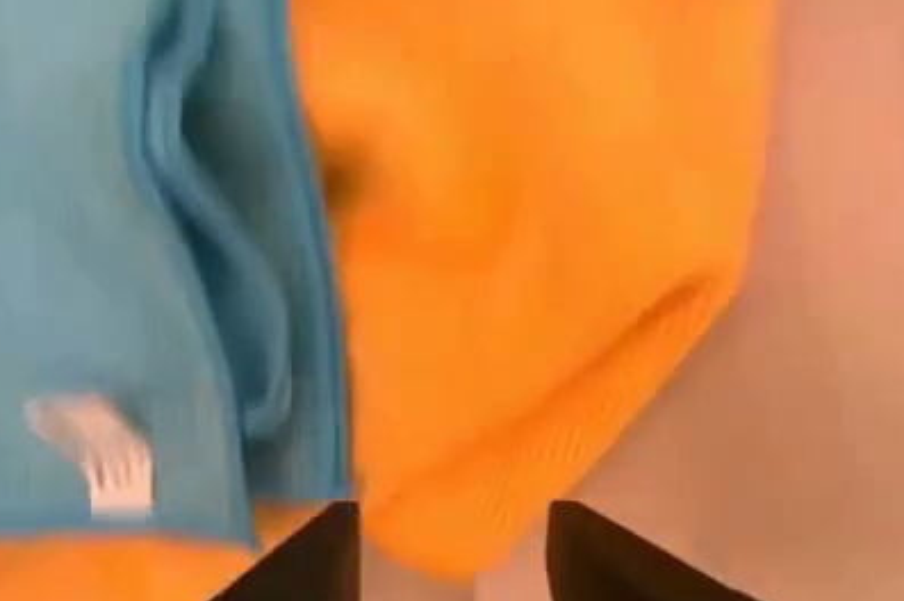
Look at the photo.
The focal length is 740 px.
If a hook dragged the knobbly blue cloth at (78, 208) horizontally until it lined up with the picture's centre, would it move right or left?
right
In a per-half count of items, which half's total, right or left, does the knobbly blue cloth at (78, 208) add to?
left
